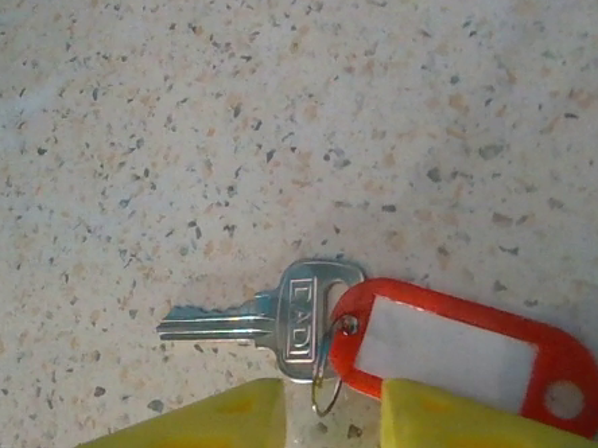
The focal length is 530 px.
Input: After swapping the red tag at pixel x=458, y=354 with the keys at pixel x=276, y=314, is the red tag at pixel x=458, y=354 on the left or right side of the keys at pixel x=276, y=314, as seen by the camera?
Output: Left.
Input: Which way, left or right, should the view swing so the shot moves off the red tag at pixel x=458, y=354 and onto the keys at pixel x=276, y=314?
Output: Left.
